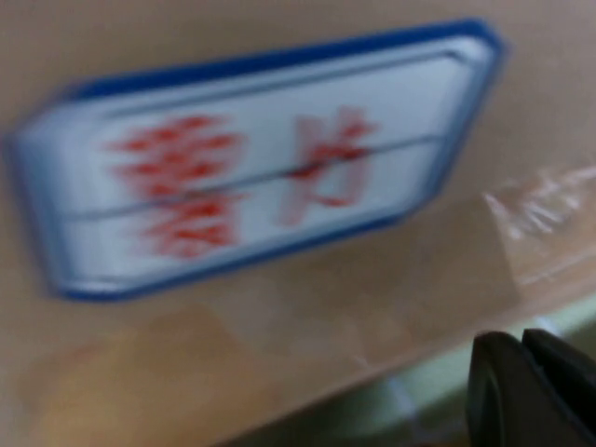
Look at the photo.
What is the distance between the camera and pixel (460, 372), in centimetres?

around 17.4 cm

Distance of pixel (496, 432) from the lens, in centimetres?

around 9.0 cm

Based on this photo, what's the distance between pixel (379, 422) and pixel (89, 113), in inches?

around 5.1 in

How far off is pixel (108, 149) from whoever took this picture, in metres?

around 0.077 m

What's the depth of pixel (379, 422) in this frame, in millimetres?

around 167 mm

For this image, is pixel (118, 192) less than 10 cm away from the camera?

yes

